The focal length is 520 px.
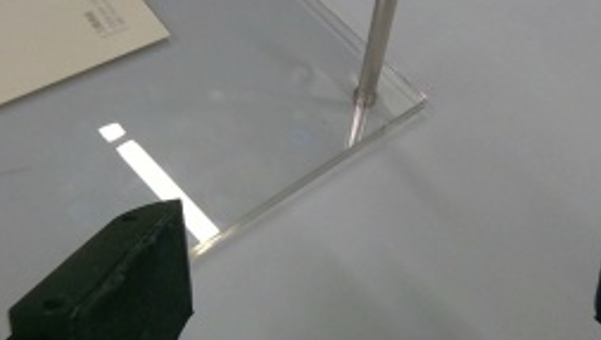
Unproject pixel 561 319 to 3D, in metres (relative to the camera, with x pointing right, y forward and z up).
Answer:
(0.072, 0.135, -0.041)

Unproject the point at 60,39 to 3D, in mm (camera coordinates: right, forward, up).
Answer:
(-78, 180, 43)

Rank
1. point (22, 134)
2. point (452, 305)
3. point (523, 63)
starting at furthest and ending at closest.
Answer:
point (523, 63)
point (22, 134)
point (452, 305)

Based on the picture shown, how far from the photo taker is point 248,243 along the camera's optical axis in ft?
0.470

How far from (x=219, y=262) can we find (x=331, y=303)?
0.032 meters

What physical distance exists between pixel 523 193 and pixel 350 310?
69 millimetres

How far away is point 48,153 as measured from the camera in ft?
0.511

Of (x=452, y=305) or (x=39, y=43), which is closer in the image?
(x=452, y=305)

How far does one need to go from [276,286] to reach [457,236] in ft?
0.179

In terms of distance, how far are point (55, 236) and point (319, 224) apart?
0.070m

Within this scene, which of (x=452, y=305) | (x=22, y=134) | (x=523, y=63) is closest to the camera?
(x=452, y=305)

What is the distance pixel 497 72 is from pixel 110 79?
13.4cm

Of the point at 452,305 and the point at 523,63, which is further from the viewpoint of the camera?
the point at 523,63

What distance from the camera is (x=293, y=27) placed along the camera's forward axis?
0.631 feet

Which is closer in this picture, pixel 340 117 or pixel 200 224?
pixel 200 224

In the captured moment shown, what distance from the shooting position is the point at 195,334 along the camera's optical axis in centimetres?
12.9

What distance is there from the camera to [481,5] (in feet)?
0.681

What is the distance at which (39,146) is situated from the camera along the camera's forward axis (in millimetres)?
157

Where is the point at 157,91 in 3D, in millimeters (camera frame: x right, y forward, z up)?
(-45, 171, 25)

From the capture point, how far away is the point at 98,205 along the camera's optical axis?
0.483 ft

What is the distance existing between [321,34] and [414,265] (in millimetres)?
94

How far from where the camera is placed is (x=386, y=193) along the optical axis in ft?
0.507

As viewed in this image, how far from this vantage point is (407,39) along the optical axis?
0.633 feet
